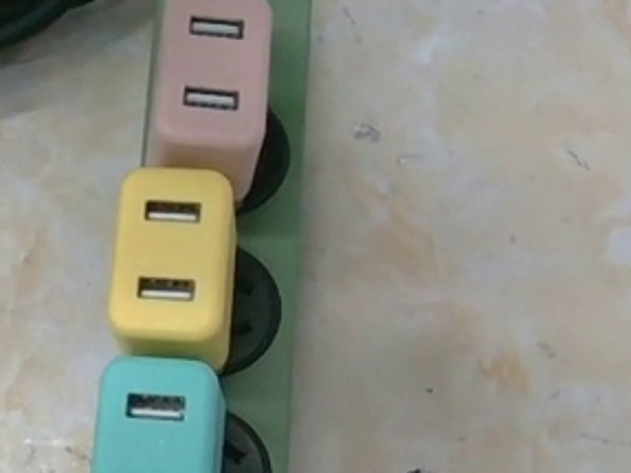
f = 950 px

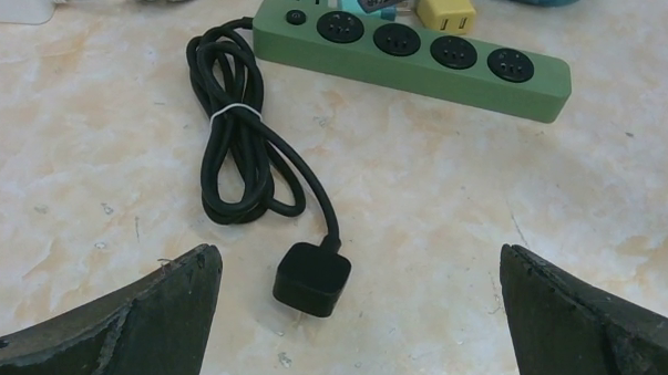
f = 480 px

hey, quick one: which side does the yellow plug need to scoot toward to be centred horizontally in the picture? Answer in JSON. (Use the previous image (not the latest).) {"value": "right"}
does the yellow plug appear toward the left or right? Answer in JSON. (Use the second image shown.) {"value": "right"}
